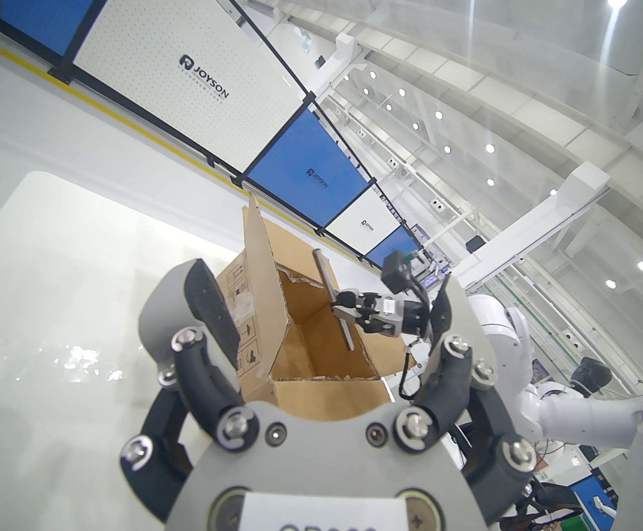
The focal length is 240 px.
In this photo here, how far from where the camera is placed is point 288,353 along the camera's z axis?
1.870 feet

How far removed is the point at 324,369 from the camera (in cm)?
58.7

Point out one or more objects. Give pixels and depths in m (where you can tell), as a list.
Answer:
- box (302,342): 0.640 m
- held rod (332,295)

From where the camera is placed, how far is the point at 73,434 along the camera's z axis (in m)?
0.230

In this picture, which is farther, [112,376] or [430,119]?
[430,119]

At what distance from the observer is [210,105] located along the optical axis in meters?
1.899

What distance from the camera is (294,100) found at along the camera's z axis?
7.004 ft

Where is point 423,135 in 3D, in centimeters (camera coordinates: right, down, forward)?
(353.0, -478.9, 867.6)

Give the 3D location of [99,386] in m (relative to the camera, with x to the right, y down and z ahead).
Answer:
(-0.280, 0.149, 0.275)

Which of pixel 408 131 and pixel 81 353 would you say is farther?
pixel 408 131

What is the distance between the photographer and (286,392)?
0.290m

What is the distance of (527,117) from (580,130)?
58.36 inches

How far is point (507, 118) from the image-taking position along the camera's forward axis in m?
7.042

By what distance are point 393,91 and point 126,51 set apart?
31.009 ft

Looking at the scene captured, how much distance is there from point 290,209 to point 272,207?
0.299 meters

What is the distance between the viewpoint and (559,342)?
24.562 ft

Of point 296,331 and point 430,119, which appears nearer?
point 296,331

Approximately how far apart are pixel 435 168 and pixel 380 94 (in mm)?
3472
